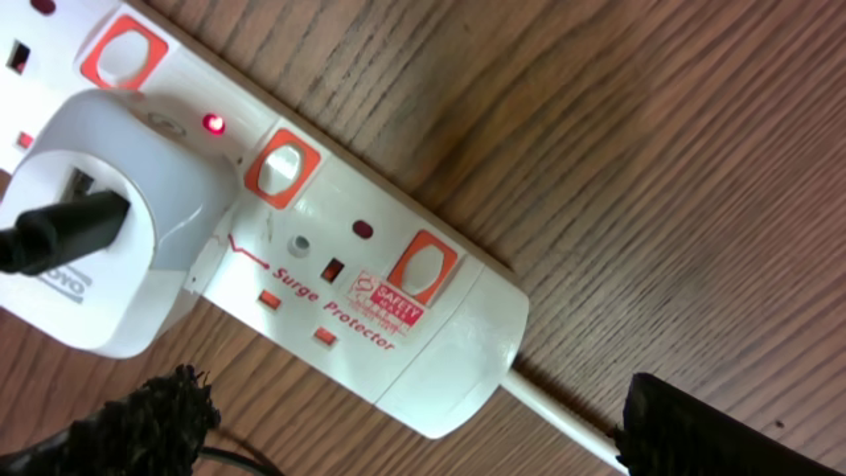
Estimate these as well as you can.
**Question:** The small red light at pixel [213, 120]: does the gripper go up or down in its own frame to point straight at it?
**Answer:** up

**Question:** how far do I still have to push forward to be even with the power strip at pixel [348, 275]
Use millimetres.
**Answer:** 49 millimetres

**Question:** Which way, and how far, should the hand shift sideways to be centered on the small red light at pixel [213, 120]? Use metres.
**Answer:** left by 0.062 metres

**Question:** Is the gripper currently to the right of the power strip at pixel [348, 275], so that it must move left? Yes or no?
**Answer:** yes

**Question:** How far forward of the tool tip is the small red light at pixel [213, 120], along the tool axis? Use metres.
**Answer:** 0.058 metres

